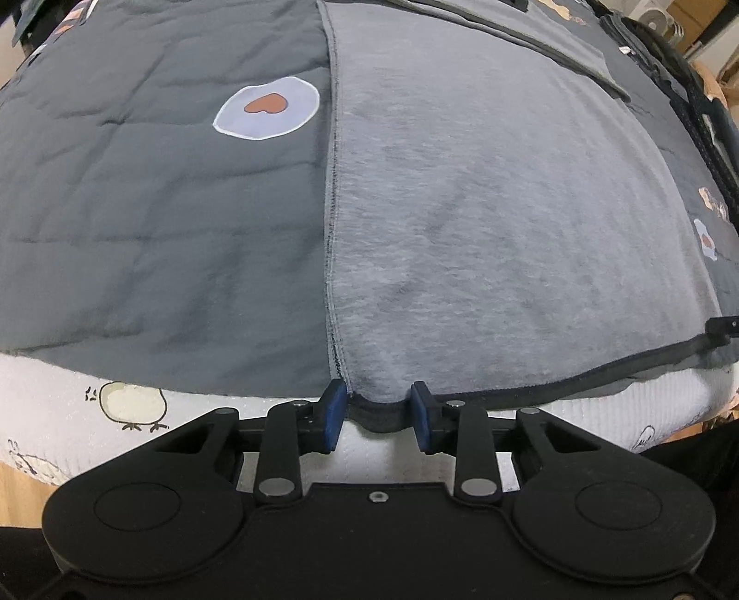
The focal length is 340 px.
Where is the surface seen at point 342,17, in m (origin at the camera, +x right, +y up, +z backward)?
(-0.035, 0.276, -0.245)

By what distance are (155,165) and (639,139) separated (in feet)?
1.679

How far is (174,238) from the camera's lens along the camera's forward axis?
15.0 cm

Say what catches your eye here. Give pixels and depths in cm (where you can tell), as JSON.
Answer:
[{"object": "black zipper", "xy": [578, 374], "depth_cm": 18.2}, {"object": "chick drawing", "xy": [130, 406], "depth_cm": 12.5}, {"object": "dark grey quilt", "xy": [139, 208], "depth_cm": 15.0}, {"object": "light grey fleecy garment", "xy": [485, 208], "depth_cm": 19.5}, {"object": "dark strap", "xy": [707, 129]}]

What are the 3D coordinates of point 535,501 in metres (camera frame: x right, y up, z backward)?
(0.030, -0.038, -0.054)

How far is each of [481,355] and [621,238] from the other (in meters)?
0.177

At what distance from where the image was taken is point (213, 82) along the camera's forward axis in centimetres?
18.9

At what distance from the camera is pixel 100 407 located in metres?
0.120

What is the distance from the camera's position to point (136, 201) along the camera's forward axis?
0.495 feet

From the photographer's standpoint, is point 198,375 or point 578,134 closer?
point 198,375

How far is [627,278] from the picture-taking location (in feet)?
0.707

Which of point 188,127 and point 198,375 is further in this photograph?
point 188,127

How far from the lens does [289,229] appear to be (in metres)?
0.165

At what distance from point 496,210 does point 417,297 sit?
0.081 metres

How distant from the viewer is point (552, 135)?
250mm

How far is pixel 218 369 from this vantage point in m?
0.139

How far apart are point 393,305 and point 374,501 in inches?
4.31

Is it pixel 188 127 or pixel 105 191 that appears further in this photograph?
pixel 188 127
